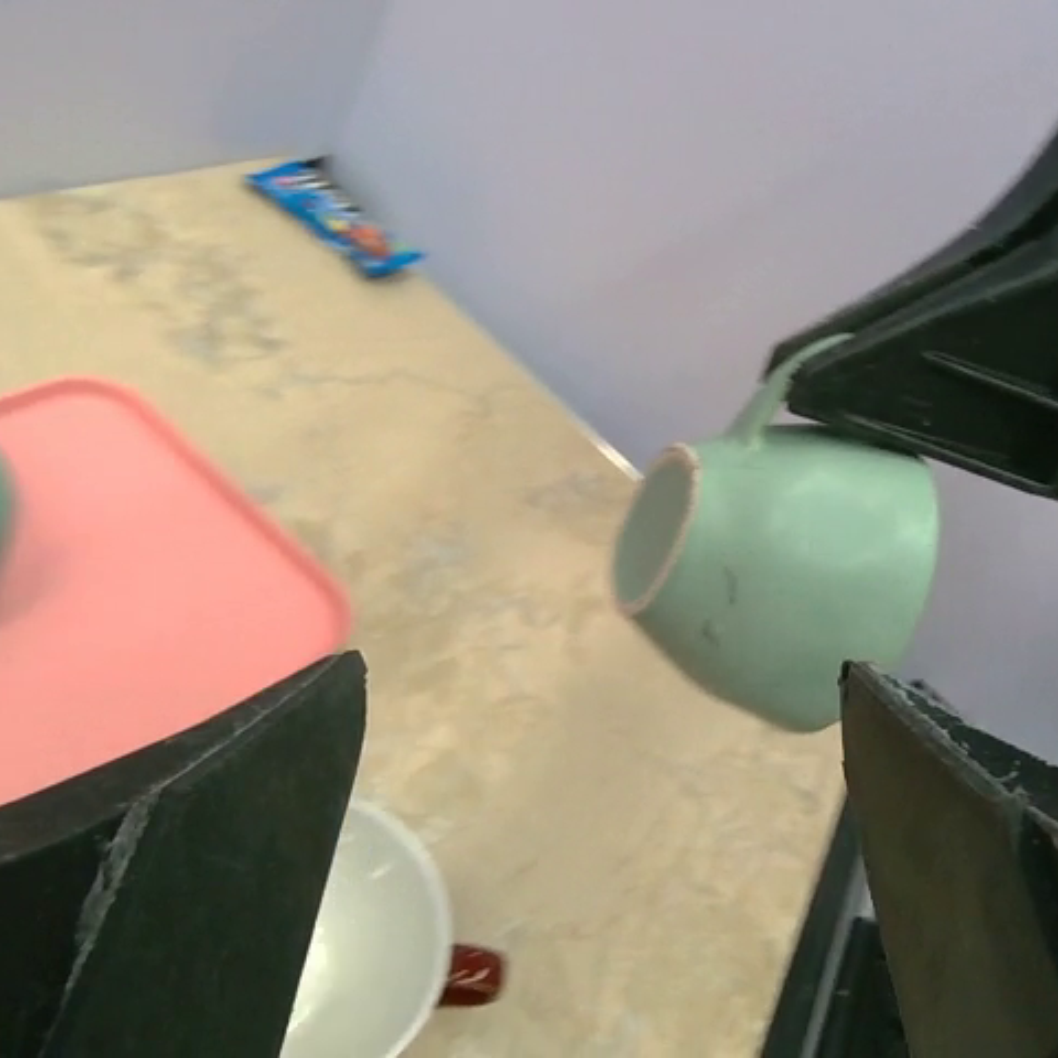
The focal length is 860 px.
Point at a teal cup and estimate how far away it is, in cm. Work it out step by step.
Pixel: (776, 545)
Opposite edges: (661, 650), (919, 461)
Apparent size = √((919 − 661)² + (650 − 461)²) = 320 px
Physical size ≈ 8.5 cm
Distance = focal length × physical size ÷ apparent size = 860 × 8.5 ÷ 320 = 22.8 cm
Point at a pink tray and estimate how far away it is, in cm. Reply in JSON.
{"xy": [150, 600], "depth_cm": 44.5}
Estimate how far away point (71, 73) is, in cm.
52.8
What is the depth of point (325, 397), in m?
0.602
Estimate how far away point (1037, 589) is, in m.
0.710
